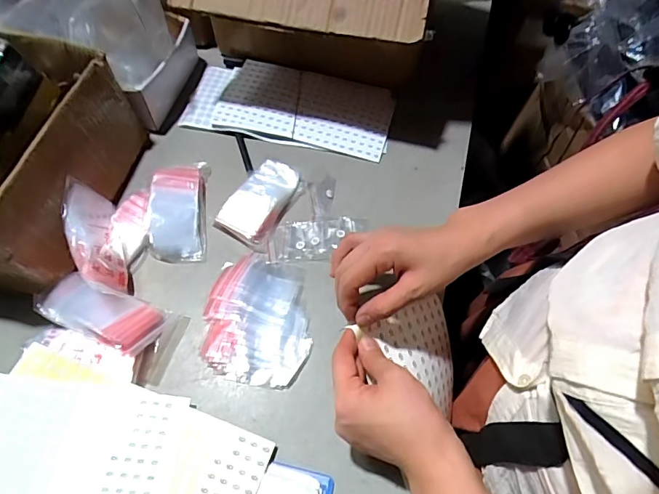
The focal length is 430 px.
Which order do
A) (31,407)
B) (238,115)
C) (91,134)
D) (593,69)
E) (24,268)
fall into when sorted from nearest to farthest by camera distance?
(31,407) → (24,268) → (91,134) → (238,115) → (593,69)

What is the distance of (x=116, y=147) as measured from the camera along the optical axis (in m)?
0.513

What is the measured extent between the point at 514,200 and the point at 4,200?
463 mm

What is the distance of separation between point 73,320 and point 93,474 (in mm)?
141

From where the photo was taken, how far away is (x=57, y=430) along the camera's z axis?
370 mm

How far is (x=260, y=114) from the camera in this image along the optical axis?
1.906ft

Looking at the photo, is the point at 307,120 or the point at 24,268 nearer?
the point at 24,268

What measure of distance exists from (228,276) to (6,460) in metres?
0.241

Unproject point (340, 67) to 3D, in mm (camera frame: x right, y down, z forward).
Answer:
(14, -240, 576)

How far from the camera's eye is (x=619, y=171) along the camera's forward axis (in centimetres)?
38.5

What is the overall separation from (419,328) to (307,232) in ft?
0.559

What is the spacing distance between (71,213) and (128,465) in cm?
24.9

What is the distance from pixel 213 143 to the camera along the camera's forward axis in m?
0.577

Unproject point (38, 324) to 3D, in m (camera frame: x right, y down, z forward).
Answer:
(-0.301, 0.080, 0.443)

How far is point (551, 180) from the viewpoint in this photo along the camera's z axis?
0.404 m

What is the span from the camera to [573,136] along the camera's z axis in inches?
28.12

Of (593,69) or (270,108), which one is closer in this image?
(270,108)

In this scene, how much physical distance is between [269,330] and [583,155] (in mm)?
349

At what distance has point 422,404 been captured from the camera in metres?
0.339

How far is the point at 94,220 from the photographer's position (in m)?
0.450

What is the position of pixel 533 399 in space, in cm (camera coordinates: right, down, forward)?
(15.4, 11.5, 32.4)

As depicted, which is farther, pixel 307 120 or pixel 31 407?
pixel 307 120

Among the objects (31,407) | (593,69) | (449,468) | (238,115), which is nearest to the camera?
(449,468)
